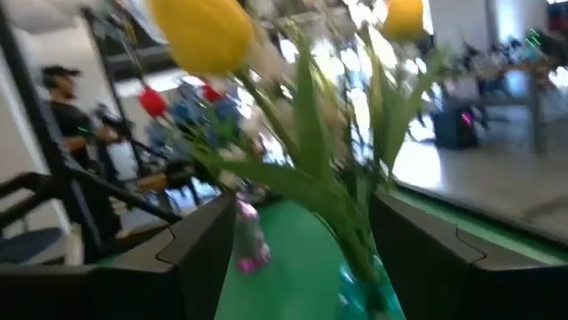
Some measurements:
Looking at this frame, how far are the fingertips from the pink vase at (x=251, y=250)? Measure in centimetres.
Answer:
about 41.6 centimetres
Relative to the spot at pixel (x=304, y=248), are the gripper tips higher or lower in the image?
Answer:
higher
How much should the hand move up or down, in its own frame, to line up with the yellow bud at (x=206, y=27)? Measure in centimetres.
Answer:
up: 6.3 centimetres
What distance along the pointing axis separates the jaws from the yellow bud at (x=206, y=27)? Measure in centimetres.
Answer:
about 2.0 centimetres
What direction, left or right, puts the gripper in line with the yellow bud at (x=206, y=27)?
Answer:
left
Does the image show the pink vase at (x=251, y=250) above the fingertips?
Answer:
no
